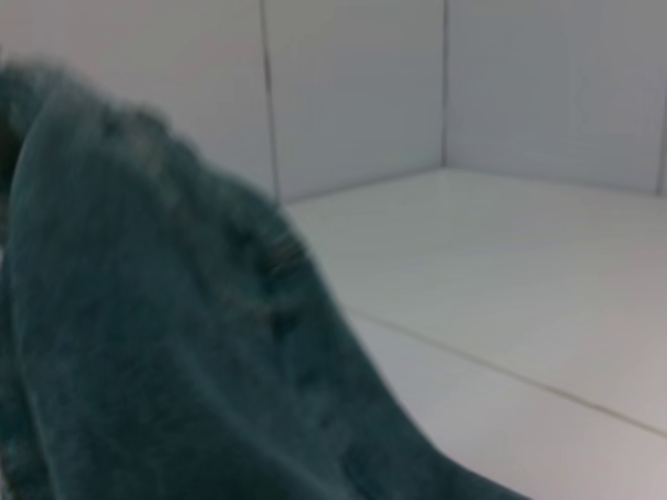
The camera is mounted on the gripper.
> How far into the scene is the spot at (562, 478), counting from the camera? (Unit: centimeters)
32.5 centimeters
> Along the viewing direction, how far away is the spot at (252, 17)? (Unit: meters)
0.800 meters
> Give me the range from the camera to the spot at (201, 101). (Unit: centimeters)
78.9 centimeters
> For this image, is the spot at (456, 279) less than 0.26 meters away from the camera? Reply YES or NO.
NO
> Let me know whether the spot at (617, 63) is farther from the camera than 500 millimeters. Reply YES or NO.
YES
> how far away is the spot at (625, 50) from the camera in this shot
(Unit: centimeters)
91.5 centimeters
